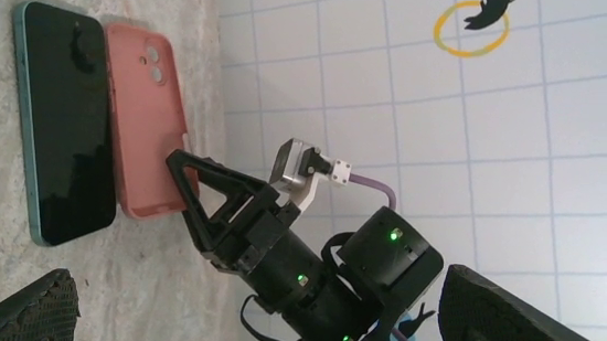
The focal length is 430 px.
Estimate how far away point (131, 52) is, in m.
0.345
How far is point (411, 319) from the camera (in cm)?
53.7
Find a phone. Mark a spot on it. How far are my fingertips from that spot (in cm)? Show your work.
Where the fingertips would meet: pixel (258, 291), depth ≈ 9.6 cm
Phone: pixel (61, 49), depth ≈ 26.8 cm
Ahead = object depth - fingertip depth = 26.8 - 9.6 = 17.2 cm
Right of the fingertips ≈ -12.1 cm
Down from the fingertips ≈ -9.1 cm
Straight-line distance = sqrt(ahead^2 + right^2 + down^2) = sqrt(17.2^2 + (-12.1)^2 + (-9.1)^2) = 22.9 cm
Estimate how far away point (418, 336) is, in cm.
53.5
